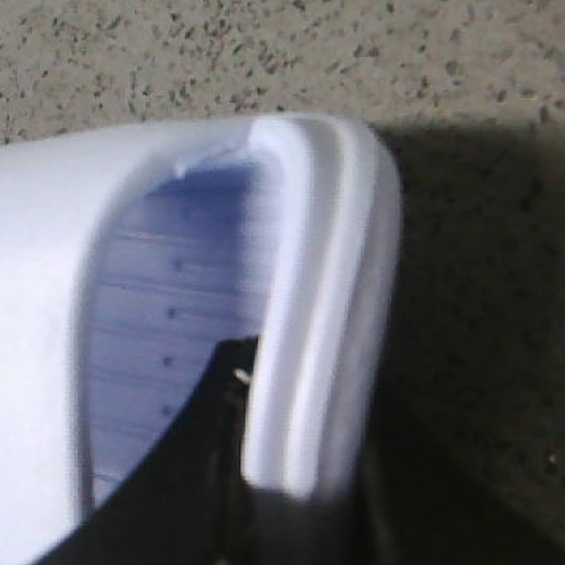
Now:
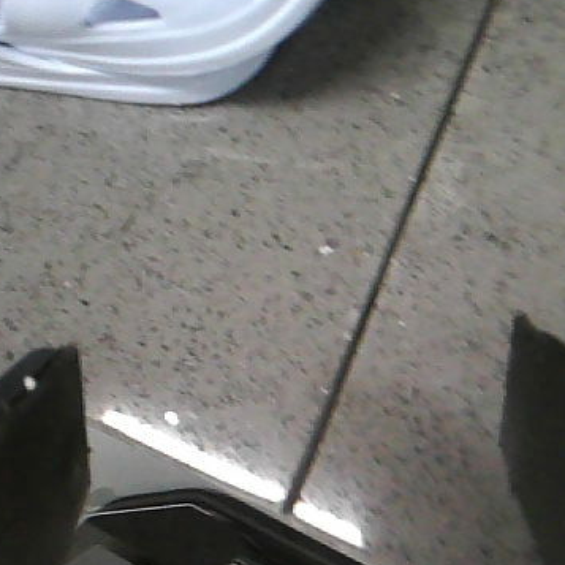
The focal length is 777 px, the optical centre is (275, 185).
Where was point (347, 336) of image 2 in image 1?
out of view
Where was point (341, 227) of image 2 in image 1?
out of view
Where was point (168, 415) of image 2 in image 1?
out of view
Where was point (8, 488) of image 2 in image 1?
on the gripper
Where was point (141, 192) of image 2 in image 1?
out of view
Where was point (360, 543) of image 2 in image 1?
out of view
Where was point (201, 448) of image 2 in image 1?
out of view
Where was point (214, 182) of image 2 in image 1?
out of view
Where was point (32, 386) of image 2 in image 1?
on the gripper
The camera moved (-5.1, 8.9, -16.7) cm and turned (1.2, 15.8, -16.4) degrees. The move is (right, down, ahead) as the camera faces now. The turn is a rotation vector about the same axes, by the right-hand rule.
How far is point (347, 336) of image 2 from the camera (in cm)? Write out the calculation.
In image 1: out of view, so can't triangulate
Estimated depth ≈ 26.8 cm
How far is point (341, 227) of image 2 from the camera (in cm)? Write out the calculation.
In image 1: out of view, so can't triangulate
Estimated depth ≈ 28.3 cm
